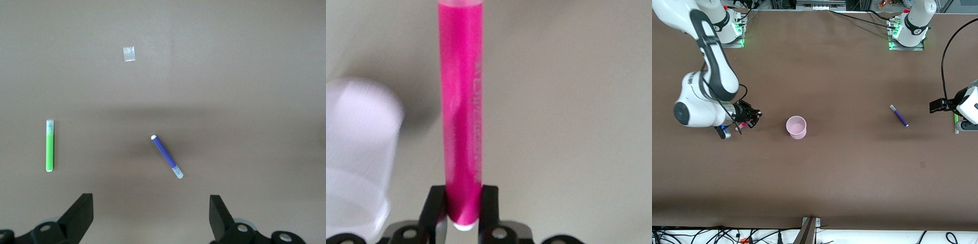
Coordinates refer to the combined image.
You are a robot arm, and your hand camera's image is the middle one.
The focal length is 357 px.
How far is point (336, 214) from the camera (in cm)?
29.4
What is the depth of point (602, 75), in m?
0.31
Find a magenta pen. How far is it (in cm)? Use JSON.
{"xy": [462, 87], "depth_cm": 12.3}
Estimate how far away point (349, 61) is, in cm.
29.1
